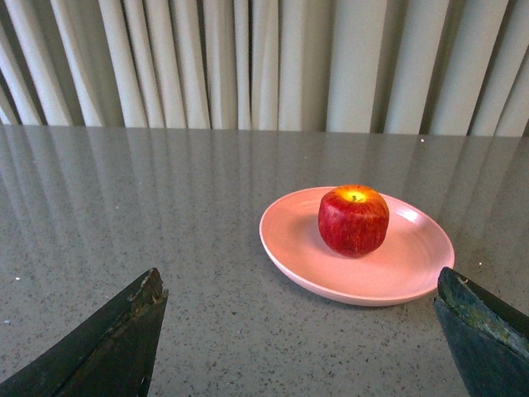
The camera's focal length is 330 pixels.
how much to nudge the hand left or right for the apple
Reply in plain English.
About 0.075 meters to the right.
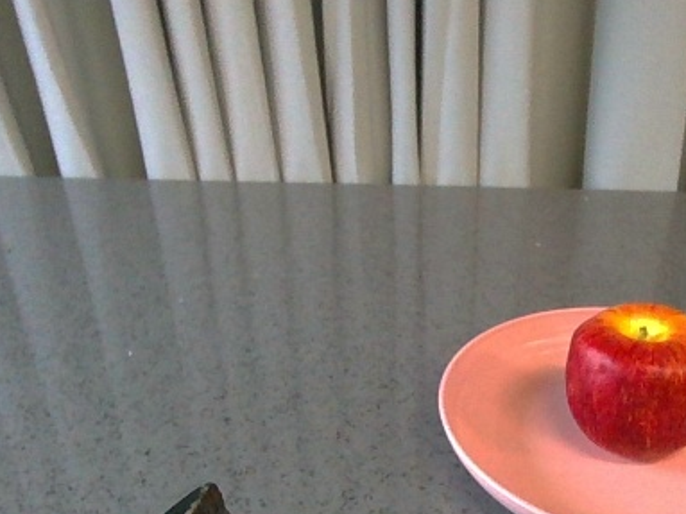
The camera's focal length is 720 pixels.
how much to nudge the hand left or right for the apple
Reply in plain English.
About 0.074 meters to the right.
